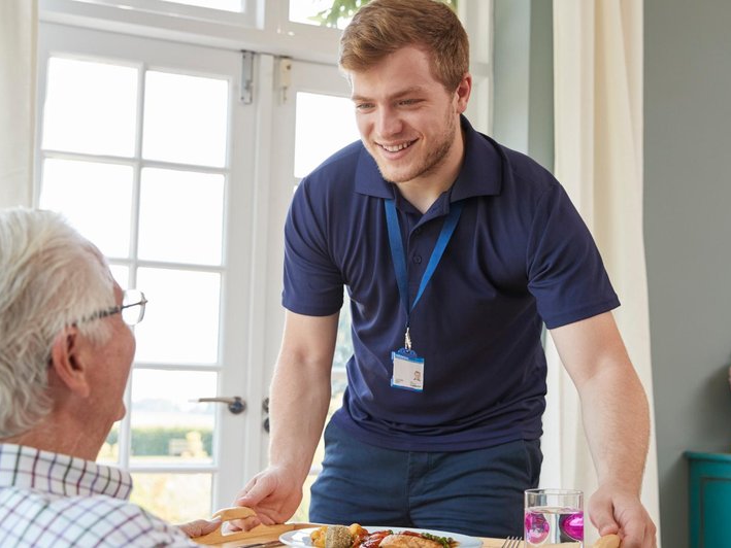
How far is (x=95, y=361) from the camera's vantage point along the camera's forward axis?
3.89 ft

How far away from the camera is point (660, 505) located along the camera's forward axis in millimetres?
3864

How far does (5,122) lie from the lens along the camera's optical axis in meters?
2.83

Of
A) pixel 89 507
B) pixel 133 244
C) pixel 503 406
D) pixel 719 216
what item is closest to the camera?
pixel 89 507

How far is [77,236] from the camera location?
45.9 inches

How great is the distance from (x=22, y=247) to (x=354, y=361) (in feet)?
4.11

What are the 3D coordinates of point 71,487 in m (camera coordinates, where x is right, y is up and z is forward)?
(-0.32, -0.23, 1.10)

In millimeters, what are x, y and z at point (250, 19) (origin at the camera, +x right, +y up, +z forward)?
(-404, 893, 3567)

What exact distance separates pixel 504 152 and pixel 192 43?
1.65 m

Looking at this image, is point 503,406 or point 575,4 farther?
point 575,4

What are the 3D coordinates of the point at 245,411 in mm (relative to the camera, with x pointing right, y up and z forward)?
(-404, -465, 3442)

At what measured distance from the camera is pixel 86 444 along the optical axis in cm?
120

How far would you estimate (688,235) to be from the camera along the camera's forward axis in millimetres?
4017

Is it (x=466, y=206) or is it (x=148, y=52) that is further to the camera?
(x=148, y=52)

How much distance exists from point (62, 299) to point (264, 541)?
28.0 inches

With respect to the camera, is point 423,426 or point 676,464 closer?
point 423,426

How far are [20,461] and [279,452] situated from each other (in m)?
1.06

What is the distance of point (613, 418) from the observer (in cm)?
186

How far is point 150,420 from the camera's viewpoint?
336 cm

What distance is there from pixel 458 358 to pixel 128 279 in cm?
161

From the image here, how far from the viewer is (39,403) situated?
1125 millimetres

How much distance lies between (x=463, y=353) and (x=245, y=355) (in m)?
1.53

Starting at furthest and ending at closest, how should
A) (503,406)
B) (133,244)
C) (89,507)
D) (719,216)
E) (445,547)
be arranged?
(719,216) > (133,244) > (503,406) > (445,547) > (89,507)
